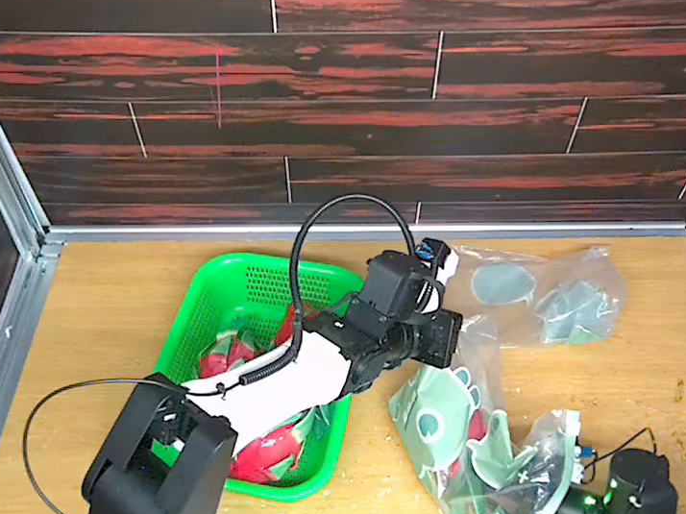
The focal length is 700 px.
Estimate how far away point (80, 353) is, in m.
1.092
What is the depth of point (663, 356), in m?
1.072
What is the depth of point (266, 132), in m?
1.078
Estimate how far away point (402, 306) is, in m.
0.751
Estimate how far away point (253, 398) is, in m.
0.585
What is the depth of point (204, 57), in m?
0.987
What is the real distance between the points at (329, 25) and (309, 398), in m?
0.533
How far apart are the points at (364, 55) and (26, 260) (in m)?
0.712
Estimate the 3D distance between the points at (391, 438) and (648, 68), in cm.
64.2
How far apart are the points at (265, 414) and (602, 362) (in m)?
0.661
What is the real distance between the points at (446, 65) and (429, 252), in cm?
33.2
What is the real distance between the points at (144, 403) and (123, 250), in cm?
76.0
